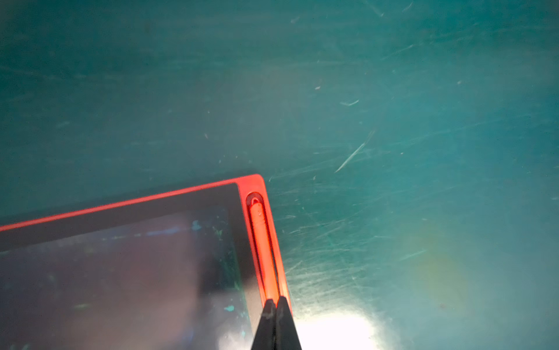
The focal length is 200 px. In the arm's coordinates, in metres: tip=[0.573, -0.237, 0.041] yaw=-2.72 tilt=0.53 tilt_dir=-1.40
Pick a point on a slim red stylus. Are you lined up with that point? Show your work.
Slim red stylus: at (262, 242)
Spot straight below the gripper: (271, 286)
Error right in the picture ≈ -0.006 m
Error up in the picture ≈ 0.023 m
Picture right, in the arm's axes = (cos(yaw), sin(yaw)) = (cos(-2.72), sin(-2.72)) = (-0.912, -0.409)
Picture up, in the arm's axes = (-sin(yaw), cos(yaw)) = (0.409, -0.912)
Move = error right × picture right + error up × picture up = -0.006 × (-0.912, -0.409) + 0.023 × (0.409, -0.912) = (0.015, -0.019) m
New position = tip + move = (0.573, -0.237) + (0.015, -0.019) = (0.588, -0.256) m
Distance to move = √(0.015² + (-0.019)²) = 0.024 m
Lined up (within 0.02 m)? 0.024 ≥ 0.02, so no
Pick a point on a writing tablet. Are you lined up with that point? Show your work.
Writing tablet: at (252, 183)
Spot straight below the gripper: (271, 286)
Error right in the picture ≈ -0.011 m
Error up in the picture ≈ 0.055 m
Picture right, in the arm's axes = (cos(yaw), sin(yaw)) = (cos(-2.72), sin(-2.72)) = (-0.912, -0.409)
Picture up, in the arm's axes = (-sin(yaw), cos(yaw)) = (0.409, -0.912)
Move = error right × picture right + error up × picture up = -0.011 × (-0.912, -0.409) + 0.055 × (0.409, -0.912) = (0.033, -0.046) m
New position = tip + move = (0.573, -0.237) + (0.033, -0.046) = (0.606, -0.283) m
Distance to move = √(0.033² + (-0.046)²) = 0.057 m
Lined up (within 0.02 m)? 0.057 ≥ 0.02, so no
